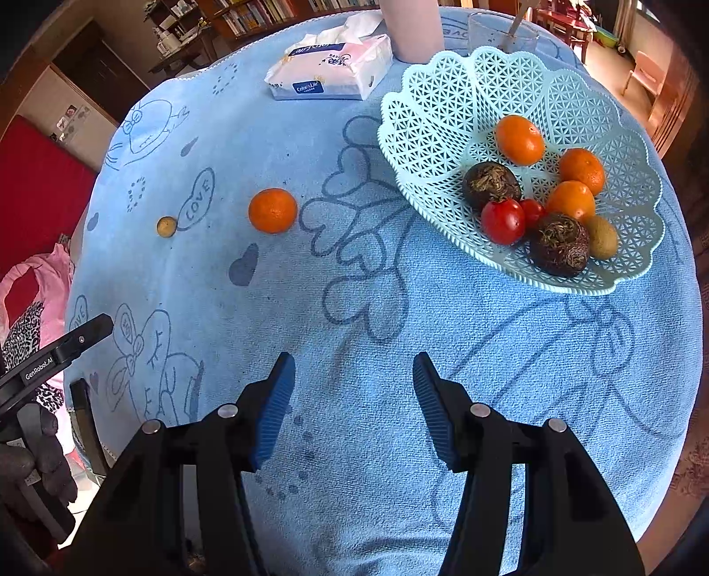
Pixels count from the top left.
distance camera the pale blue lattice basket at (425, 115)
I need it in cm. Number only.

17.5

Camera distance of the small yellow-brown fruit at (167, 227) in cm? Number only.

25.2

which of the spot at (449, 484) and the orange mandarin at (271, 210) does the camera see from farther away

orange mandarin at (271, 210)

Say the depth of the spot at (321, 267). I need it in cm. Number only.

19.8

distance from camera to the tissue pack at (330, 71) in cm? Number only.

20.3

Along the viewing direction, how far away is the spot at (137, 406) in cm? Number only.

22.0

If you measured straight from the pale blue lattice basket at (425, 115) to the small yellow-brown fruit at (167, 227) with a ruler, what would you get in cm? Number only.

28.4

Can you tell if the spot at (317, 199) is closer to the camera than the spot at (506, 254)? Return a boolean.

False

